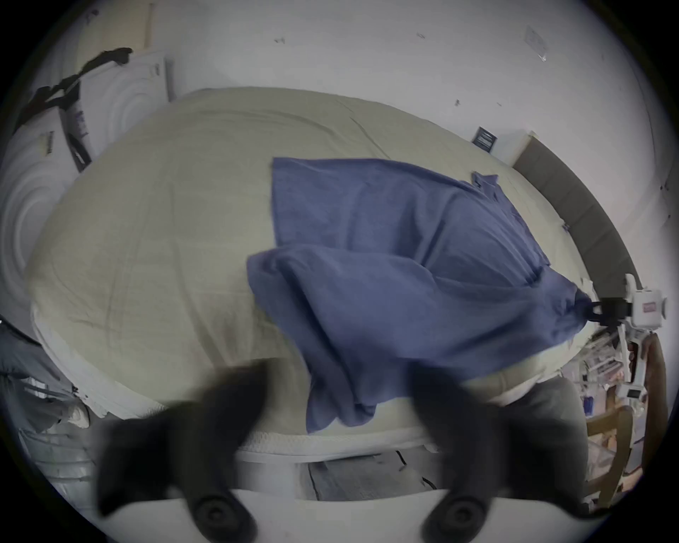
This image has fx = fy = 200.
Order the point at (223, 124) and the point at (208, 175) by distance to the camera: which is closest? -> the point at (208, 175)
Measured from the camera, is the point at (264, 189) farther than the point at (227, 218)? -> yes
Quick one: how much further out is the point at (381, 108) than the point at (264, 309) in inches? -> 20.2 inches
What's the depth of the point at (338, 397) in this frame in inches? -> 5.6 inches
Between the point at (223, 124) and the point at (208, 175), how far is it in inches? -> 9.1 inches
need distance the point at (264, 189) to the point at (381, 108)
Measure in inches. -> 31.4 inches
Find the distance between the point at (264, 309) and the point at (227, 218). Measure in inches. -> 4.8 inches
